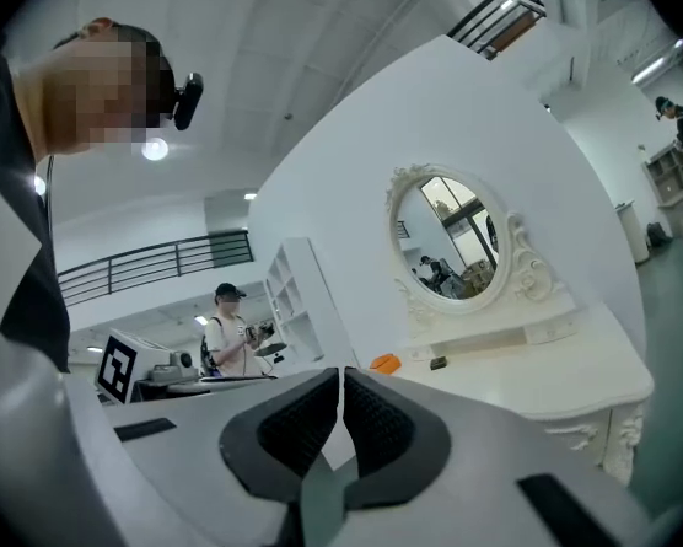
Question: depth of the spot at <340, 240>
[m] Tell me briefly.
Answer: Somewhere near 1.27 metres.

Question: Is the spot at <437, 164> farther from the camera than the spot at <348, 285>?
Answer: No

Question: Pick the nearer of the spot at <482, 382> and the spot at <317, 203>. Tell me briefly.
Answer: Should be the spot at <482, 382>.

